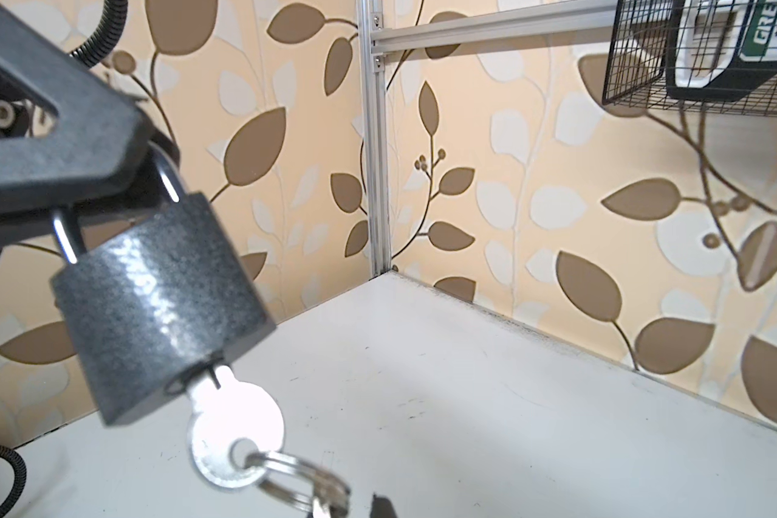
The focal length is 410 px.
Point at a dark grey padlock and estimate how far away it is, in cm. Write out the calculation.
Position in the image: (161, 306)
Edges: (112, 238), (194, 375)
Span in pixels = sqrt((194 - 112)^2 + (375 - 238)^2) = 160 px
Physical span: about 2.7 cm
Depth = focal length * physical span / span in pixels = 410 * 2.7 / 160 = 6.9 cm
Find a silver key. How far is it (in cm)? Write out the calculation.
Position in the image: (234, 408)
Edges: (189, 428), (283, 425)
Span in pixels = sqrt((283 - 189)^2 + (428 - 425)^2) = 94 px
Physical span: about 1.6 cm
Depth = focal length * physical span / span in pixels = 410 * 1.6 / 94 = 7.0 cm
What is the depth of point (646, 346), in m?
0.569
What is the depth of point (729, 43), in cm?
31.5
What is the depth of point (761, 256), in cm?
44.9
